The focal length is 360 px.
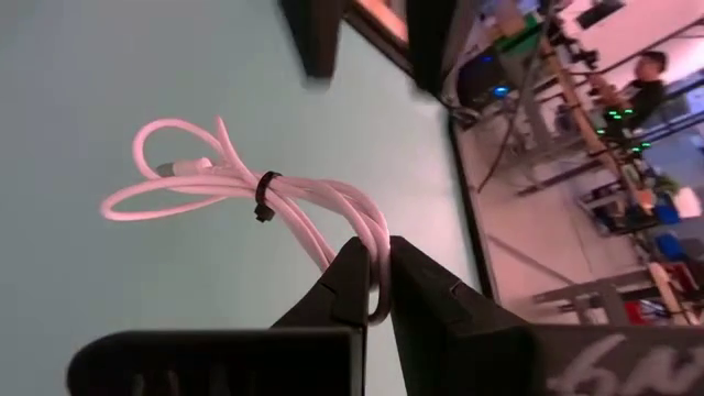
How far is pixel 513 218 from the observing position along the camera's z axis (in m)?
3.068

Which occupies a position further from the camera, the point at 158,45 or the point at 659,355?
the point at 158,45

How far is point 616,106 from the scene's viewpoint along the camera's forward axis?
295.8cm

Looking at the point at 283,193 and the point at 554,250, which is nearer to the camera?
the point at 283,193

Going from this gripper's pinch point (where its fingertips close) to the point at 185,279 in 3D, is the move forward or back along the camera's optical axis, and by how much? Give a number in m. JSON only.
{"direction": "forward", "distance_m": 0.098}

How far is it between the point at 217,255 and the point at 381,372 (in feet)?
0.525

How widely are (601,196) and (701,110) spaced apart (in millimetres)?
1575

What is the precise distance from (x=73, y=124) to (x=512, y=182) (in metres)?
3.582

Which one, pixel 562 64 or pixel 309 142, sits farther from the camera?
pixel 562 64

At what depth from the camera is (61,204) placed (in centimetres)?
18.1

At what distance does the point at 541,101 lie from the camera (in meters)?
3.438

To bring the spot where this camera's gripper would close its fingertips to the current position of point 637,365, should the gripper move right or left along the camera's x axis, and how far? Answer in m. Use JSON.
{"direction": "right", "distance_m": 0.018}

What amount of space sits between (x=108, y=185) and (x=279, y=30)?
0.827 feet

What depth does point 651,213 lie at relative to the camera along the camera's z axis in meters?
3.854

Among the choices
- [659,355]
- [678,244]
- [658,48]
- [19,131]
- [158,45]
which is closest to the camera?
[659,355]

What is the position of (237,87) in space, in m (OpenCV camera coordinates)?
(-0.095, -0.089, 0.299)

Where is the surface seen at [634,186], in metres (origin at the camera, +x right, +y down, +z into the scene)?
(2.790, -0.072, 3.468)

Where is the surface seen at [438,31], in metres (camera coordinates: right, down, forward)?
(0.022, -0.041, 0.089)

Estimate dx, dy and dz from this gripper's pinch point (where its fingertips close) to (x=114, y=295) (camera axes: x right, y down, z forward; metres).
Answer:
(-0.131, 0.033, 0.072)

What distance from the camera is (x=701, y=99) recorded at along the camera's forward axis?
3158 millimetres

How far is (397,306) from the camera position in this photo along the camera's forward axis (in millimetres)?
87

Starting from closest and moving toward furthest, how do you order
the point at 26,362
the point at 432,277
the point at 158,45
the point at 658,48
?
the point at 432,277 → the point at 26,362 → the point at 158,45 → the point at 658,48

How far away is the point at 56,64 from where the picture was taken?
0.207 m

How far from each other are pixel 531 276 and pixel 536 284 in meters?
0.073

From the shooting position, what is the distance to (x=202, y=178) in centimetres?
12.0

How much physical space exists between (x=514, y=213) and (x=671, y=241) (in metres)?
2.082

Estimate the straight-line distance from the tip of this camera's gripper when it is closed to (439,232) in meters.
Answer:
0.346
